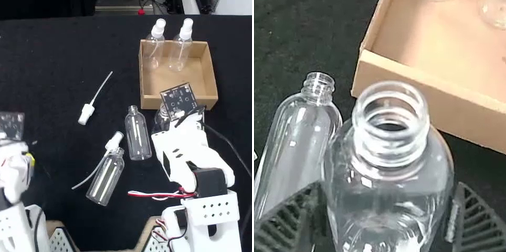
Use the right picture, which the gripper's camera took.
camera-to-uncapped bottle seen at (x=388, y=166) distance ... 11 cm
closer to camera (the surface at (x=422, y=166) vs the cardboard box seen at (x=471, y=118)) ... The surface at (x=422, y=166)
the surface at (x=341, y=108) camera depth ... 26 cm
the surface at (x=361, y=205)-to-surface at (x=428, y=59) depth gap ... 16 cm
